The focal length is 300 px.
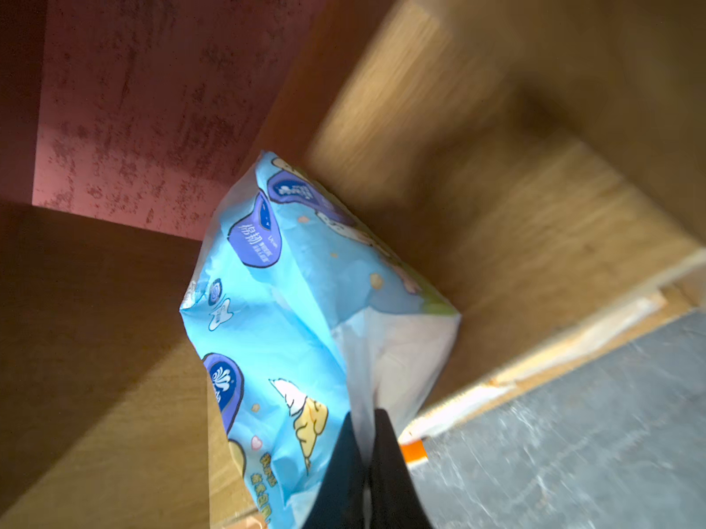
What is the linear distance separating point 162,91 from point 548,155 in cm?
36.9

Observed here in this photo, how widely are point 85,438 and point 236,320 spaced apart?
0.163 metres

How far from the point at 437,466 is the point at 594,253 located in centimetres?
27.0

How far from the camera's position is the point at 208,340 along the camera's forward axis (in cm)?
15.8

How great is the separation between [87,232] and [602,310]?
38.8cm

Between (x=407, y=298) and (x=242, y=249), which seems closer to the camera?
(x=407, y=298)

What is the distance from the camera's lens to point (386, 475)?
0.067 meters

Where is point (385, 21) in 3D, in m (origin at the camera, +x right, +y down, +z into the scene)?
(0.017, -0.117, 0.151)

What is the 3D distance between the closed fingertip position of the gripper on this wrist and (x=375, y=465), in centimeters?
2.5

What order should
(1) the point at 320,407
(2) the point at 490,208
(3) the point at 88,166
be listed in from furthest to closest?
1. (3) the point at 88,166
2. (1) the point at 320,407
3. (2) the point at 490,208

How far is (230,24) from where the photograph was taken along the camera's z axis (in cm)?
28.7

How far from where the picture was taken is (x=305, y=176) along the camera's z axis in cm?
14.7

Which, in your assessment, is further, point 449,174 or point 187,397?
point 187,397

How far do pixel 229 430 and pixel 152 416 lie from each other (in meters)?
0.144

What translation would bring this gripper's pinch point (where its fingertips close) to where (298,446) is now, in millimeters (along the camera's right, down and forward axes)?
(-26, 22, 30)

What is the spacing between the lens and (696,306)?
0.159m

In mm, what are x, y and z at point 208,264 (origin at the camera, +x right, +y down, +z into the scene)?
(-78, 0, 164)

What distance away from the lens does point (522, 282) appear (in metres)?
0.088

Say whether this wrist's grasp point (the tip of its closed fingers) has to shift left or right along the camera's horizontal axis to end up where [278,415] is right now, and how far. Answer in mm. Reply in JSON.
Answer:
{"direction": "left", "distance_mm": 38}

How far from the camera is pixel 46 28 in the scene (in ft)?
0.824

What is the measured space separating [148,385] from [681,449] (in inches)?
14.48

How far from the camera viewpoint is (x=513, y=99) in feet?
0.310

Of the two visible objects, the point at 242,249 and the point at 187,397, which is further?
the point at 187,397

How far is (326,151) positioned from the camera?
0.178 m

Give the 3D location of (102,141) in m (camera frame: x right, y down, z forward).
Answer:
(-0.274, -0.125, 0.332)

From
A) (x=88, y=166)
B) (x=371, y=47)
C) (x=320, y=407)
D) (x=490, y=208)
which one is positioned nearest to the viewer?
(x=490, y=208)

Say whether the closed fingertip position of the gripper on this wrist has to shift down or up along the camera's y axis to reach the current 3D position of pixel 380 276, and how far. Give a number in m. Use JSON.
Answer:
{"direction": "up", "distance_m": 0.045}
